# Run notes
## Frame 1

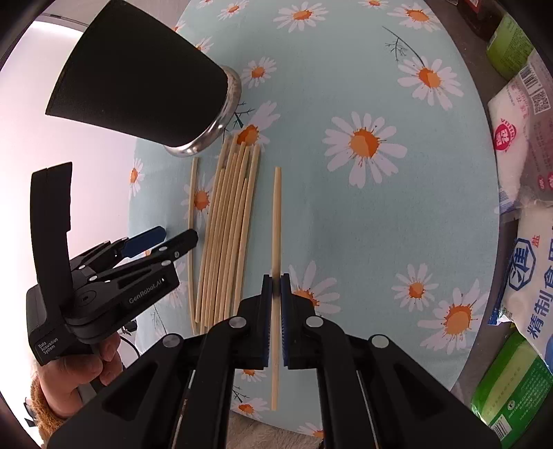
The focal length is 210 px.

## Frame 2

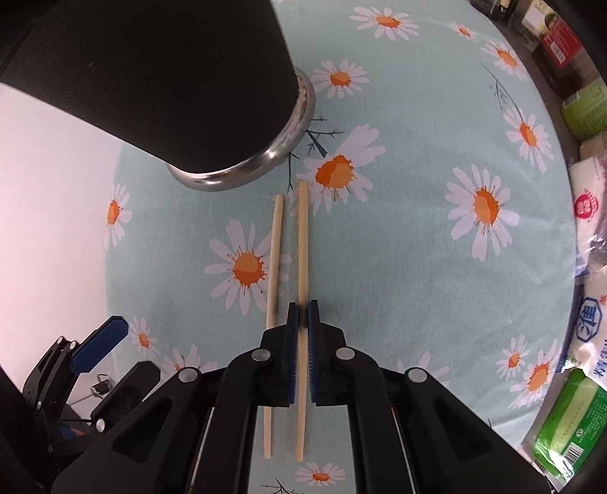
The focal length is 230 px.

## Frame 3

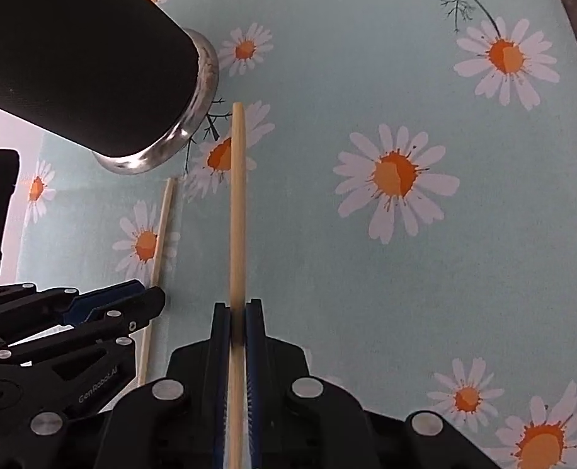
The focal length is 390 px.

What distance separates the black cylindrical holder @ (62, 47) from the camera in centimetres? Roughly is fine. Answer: The depth of the black cylindrical holder @ (62, 47) is 14 centimetres.
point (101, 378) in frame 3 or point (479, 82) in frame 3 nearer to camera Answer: From the camera's viewpoint, the closer of point (101, 378) in frame 3 and point (479, 82) in frame 3 is point (101, 378) in frame 3.
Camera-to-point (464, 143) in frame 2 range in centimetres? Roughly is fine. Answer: The image puts point (464, 143) in frame 2 at a depth of 11 centimetres.
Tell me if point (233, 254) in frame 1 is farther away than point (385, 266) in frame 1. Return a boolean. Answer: True
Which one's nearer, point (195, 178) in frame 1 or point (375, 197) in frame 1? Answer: Between point (195, 178) in frame 1 and point (375, 197) in frame 1, the one more in the foreground is point (375, 197) in frame 1.
